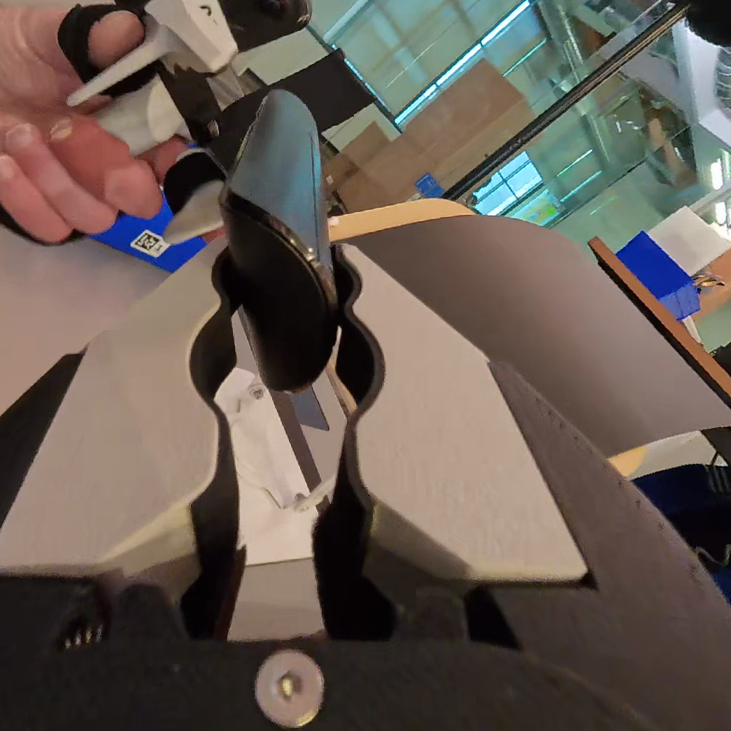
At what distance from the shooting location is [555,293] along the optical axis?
0.62 m

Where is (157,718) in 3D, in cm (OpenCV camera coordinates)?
(-1.8, 2.9, 4.9)

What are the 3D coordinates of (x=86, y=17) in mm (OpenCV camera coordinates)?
(-112, -139, 196)

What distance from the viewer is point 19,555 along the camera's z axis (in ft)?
0.20

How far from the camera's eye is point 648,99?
489.0cm

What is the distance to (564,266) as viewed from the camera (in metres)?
0.67

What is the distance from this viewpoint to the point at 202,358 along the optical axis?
0.309 feet

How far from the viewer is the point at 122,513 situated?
6.7cm

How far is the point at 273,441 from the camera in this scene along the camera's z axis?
0.64 metres

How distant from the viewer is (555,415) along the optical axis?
9.0 centimetres

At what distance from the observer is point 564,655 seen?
6.3 cm
